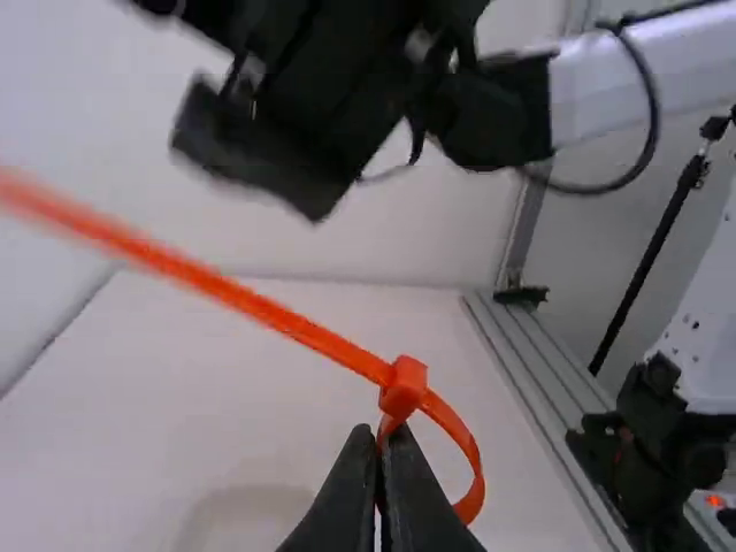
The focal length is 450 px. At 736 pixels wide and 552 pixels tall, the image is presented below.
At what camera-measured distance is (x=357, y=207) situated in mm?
864

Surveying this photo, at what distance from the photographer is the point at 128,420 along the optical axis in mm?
527

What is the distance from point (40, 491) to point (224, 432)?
17.7 cm

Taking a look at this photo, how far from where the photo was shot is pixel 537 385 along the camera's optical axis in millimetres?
656

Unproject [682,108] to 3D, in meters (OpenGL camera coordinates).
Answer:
(0.184, 0.104, -0.268)

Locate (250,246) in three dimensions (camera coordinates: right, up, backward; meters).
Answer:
(-0.250, 0.066, -0.879)

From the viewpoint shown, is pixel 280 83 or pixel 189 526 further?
pixel 189 526

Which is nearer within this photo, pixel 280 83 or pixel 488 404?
pixel 280 83

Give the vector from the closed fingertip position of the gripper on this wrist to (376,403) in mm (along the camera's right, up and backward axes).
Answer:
(-2, -132, -516)

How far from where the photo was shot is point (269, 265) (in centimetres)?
90.1

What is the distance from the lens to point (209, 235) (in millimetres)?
858

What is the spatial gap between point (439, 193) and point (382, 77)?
71.3 cm

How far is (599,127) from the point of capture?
0.265 meters

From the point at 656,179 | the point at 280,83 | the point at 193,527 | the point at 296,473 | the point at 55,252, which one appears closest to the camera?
the point at 280,83

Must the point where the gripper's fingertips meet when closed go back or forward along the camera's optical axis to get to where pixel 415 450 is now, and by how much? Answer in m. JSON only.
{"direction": "back", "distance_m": 0.018}

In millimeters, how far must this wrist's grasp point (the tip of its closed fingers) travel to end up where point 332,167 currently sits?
119

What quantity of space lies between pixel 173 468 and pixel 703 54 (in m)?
0.568

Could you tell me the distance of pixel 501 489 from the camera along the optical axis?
1.668ft

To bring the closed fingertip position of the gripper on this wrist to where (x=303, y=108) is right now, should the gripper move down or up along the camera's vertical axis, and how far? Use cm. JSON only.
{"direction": "up", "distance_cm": 10.1}

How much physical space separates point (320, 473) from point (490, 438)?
226 millimetres

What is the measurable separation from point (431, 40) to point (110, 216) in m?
0.823

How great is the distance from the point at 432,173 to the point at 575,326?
0.482 m

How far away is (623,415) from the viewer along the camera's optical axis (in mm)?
432

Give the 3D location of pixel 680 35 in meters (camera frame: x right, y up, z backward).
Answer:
(0.170, 0.138, -0.250)

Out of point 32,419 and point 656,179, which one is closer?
point 32,419

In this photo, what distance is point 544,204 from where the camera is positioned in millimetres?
875

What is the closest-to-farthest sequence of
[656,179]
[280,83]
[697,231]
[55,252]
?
[280,83], [55,252], [697,231], [656,179]
